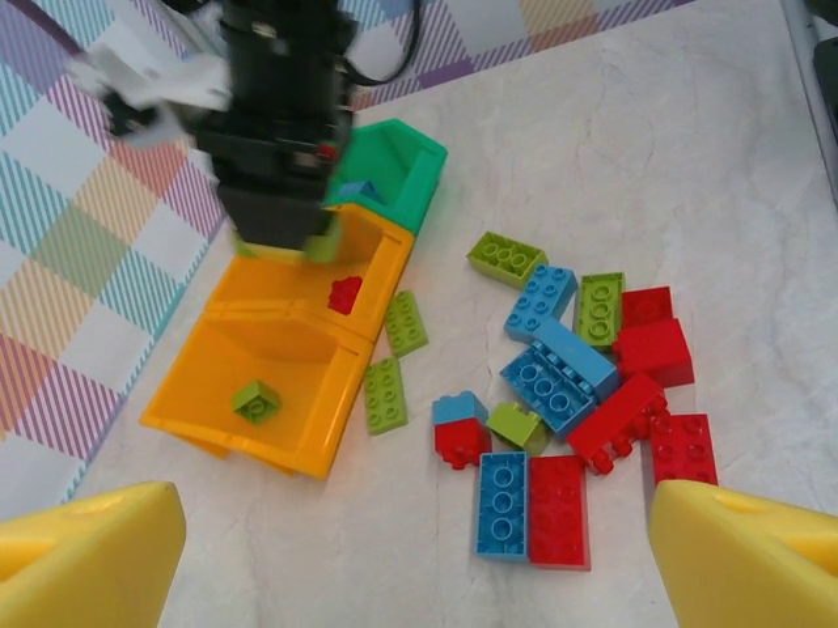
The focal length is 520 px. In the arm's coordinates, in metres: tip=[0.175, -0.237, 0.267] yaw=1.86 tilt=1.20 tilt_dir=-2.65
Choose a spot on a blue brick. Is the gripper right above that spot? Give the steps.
Blue brick: at (504, 471)
Where the gripper would land: below the picture
Error right in the picture ≈ -0.053 m
Error up in the picture ≈ 0.105 m
Picture right, in the arm's axes = (cos(yaw), sin(yaw)) = (cos(1.86), sin(1.86)) = (-0.285, 0.958)
Picture up, in the arm's axes = (-sin(yaw), cos(yaw)) = (-0.958, -0.285)
Move = error right × picture right + error up × picture up = -0.053 × (-0.285, 0.958) + 0.105 × (-0.958, -0.285) = (-0.085, -0.081) m
Goal = tip + move = (0.175, -0.237) + (-0.085, -0.081) = (0.090, -0.318) m
Length of the move = √((-0.085)² + (-0.081)²) = 0.117 m
Lined up (within 0.02 m)? 0.117 ≥ 0.02, so no
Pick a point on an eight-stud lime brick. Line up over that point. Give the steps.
Eight-stud lime brick: at (507, 261)
Where the gripper would land: below the picture
Error right in the picture ≈ -0.025 m
Error up in the picture ≈ 0.283 m
Picture right, in the arm's axes = (cos(yaw), sin(yaw)) = (cos(1.86), sin(1.86)) = (-0.285, 0.958)
Picture up, in the arm's axes = (-sin(yaw), cos(yaw)) = (-0.958, -0.285)
Move = error right × picture right + error up × picture up = -0.025 × (-0.285, 0.958) + 0.283 × (-0.958, -0.285) = (-0.264, -0.105) m
Goal = tip + move = (0.175, -0.237) + (-0.264, -0.105) = (-0.089, -0.342) m
Length of the move = √((-0.264)² + (-0.105)²) = 0.284 m
Already lined up (within 0.02 m)? 0.284 ≥ 0.02, so no
